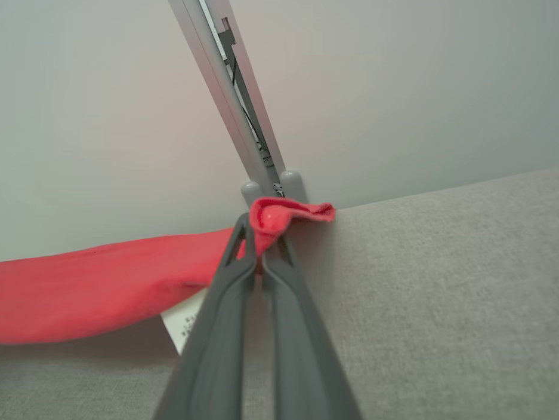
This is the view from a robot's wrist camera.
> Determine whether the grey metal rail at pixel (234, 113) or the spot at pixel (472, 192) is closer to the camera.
the spot at pixel (472, 192)
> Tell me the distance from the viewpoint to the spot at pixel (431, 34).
39.1 centimetres
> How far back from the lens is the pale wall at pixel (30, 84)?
43.9 centimetres
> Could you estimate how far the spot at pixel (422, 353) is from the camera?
14.4 centimetres
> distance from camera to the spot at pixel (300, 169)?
54.1 centimetres
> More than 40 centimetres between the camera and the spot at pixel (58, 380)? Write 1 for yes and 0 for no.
0
